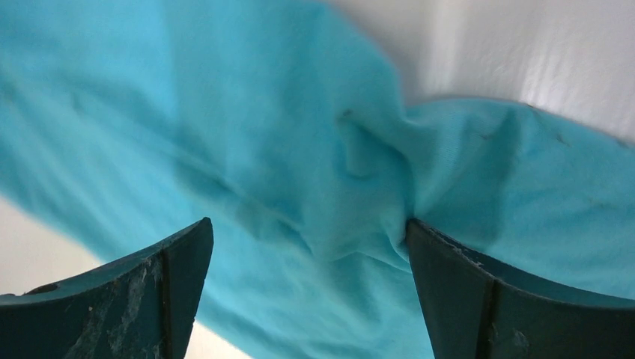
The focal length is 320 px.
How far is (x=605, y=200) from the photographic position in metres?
0.118

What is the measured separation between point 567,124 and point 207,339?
0.243 meters

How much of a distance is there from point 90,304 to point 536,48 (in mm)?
151

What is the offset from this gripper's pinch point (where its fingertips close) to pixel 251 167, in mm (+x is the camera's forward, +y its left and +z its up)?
(12, 29, 28)

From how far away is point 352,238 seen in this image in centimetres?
15.3

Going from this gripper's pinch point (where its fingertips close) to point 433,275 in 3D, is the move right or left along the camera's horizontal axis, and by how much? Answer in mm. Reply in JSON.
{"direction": "right", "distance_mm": 46}

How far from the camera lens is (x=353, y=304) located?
0.550 ft

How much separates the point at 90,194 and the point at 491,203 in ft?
0.769

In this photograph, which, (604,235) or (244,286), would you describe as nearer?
(604,235)

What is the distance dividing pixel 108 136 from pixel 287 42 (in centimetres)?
12.2

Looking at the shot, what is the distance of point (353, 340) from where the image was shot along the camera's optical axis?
18.2 centimetres

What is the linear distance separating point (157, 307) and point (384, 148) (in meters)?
0.101

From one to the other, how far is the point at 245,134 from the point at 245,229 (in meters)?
0.052

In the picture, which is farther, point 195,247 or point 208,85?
point 208,85

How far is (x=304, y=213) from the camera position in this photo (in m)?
0.157

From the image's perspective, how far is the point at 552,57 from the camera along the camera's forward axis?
112 mm

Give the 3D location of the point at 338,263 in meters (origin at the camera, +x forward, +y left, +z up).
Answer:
(0.163, -0.010, -0.041)

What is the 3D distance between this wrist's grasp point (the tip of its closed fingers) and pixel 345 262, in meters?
0.030

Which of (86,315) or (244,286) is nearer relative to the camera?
(86,315)

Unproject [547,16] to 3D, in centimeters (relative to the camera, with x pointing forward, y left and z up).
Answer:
(10.9, -7.8, 5.6)

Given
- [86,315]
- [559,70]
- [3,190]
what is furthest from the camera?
[3,190]

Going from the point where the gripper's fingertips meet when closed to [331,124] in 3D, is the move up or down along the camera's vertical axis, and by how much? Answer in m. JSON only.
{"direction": "up", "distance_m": 0.045}

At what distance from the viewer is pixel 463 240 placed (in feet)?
0.454

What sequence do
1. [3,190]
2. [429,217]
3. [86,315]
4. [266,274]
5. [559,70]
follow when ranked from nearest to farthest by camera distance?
1. [86,315]
2. [559,70]
3. [429,217]
4. [266,274]
5. [3,190]

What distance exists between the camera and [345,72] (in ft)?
0.426

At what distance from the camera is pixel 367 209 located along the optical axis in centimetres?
14.4

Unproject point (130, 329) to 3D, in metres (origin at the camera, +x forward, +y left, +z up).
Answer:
(0.082, 0.048, -0.038)
